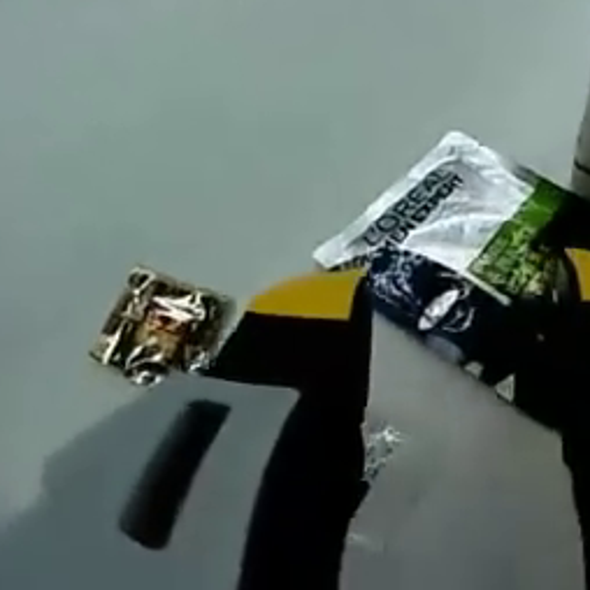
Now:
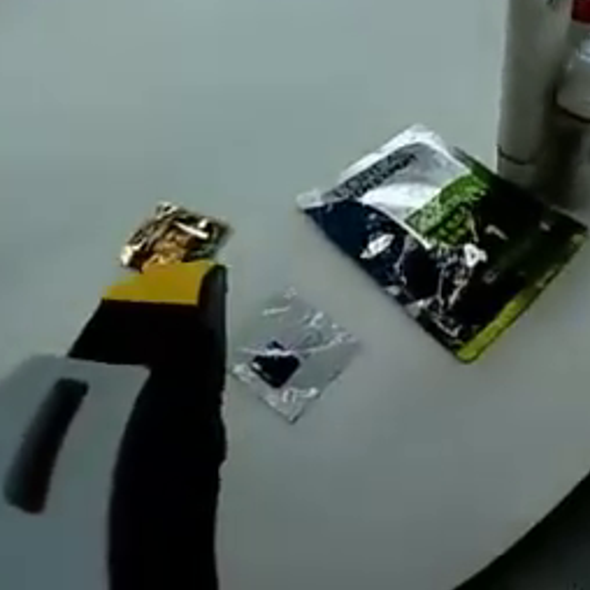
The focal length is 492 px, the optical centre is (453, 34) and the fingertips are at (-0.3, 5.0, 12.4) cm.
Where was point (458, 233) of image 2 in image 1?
[538, 277]
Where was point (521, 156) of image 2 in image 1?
out of view
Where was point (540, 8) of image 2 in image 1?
out of view
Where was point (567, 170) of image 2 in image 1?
out of view
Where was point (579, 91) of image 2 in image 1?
out of view
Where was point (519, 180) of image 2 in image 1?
out of view
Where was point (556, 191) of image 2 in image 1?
out of view
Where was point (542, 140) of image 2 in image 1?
out of view
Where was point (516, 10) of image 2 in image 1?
out of view
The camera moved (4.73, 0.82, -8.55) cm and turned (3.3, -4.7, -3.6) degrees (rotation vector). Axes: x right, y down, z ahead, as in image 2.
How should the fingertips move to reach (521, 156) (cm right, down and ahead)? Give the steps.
In image 1: out of view, so can't triangulate
Estimated depth ≈ 30.2 cm
Right of the camera ≈ 4.3 cm
Down from the camera ≈ 7.7 cm
From the fingertips = (right, down, depth) - fingertips = (4.3, 7.7, 30.2) - (-0.3, 5.0, 12.4) = (4.6, 2.7, 17.8) cm
Would the fingertips close on that exact spot? no
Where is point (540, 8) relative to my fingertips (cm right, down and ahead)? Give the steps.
In image 1: out of view, so can't triangulate
Estimated depth ≈ 24.7 cm
Right of the camera = (x - centre x) * depth / focal length = (540 - 453) * 24.7 / 492 = 4.4 cm
Down from the camera = (y - centre y) * depth / focal length = (8 - 34) * 24.7 / 492 = -1.3 cm
From the fingertips = (right, down, depth) - fingertips = (4.4, -1.3, 24.7) - (-0.3, 5.0, 12.4) = (4.7, -6.3, 12.3) cm
Would the fingertips close on that exact spot? no
